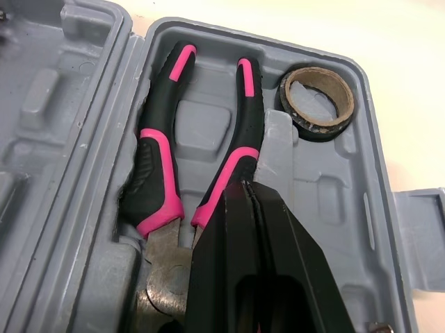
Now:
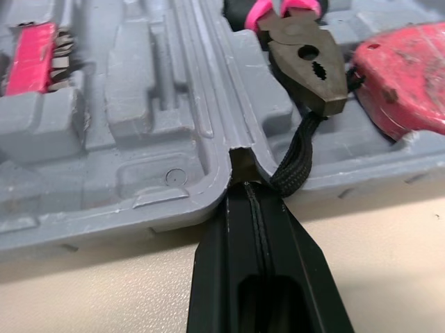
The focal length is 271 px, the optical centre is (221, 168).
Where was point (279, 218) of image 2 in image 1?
on the gripper
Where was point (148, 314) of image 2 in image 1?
out of view
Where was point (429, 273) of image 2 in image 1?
out of view
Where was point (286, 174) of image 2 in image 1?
moved
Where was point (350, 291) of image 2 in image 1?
out of view
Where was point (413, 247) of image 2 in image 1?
out of view
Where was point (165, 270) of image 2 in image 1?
out of view
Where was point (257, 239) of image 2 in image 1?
on the gripper
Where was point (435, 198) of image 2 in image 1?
out of view
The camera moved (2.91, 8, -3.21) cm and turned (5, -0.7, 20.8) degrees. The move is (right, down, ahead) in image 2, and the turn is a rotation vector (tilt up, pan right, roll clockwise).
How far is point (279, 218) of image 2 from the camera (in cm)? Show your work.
Same point in image 1: it moves with the camera, so can't triangulate
Depth ≈ 7.0 cm
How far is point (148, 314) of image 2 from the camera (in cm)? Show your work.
Same point in image 1: out of view, so can't triangulate
Depth ≈ 8.1 cm
